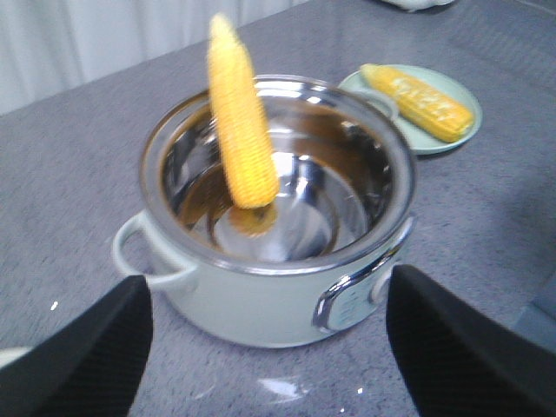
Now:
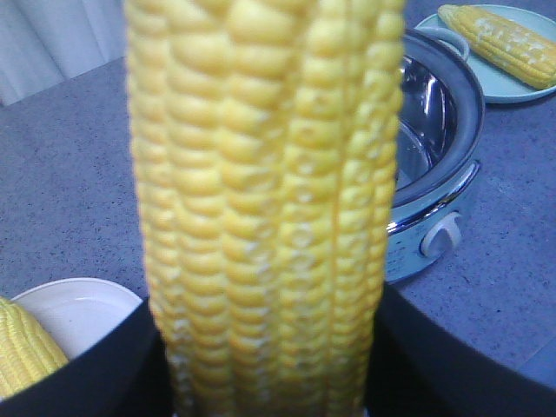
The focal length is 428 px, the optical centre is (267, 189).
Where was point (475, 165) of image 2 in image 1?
[411, 219]
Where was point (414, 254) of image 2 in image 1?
[364, 303]
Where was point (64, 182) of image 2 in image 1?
out of view
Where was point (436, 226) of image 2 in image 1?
[383, 276]
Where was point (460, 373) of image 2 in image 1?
on the gripper
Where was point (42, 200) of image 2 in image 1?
out of view
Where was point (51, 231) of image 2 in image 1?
out of view
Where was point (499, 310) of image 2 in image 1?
hidden
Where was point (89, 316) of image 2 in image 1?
hidden
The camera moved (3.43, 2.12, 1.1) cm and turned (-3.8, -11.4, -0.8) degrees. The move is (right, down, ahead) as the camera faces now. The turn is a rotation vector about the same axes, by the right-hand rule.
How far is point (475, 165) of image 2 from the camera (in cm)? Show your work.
Same point in image 1: (411, 219)
Lens distortion: small
Corrected for the turn = (411, 219) rotated by (3.8, 11.4, 0.8) degrees = (513, 195)
Parallax in x = 513 - 475 = 38 px
Pixels from centre = 513 - 267 = 246 px
Depth = (focal length * move right - pixels from centre * move ahead) / parallax = (428 * 3.43 - 246 * 1.1) / 38 = (1468.04 - 270.6) / 38 = 1197.44 / 38 = 31.5 cm
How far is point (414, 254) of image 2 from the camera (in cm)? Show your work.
Same point in image 1: (364, 303)
Lens distortion: small
Corrected for the turn = (364, 303) rotated by (3.8, 11.4, 0.8) degrees = (455, 282)
Parallax in x = 455 - 414 = 41 px
Pixels from centre = 455 - 267 = 188 px
Depth = (focal length * move right - pixels from centre * move ahead) / parallax = (428 * 3.43 - 188 * 1.1) / 41 = (1468.04 - 206.8) / 41 = 1261.24 / 41 = 30.8 cm
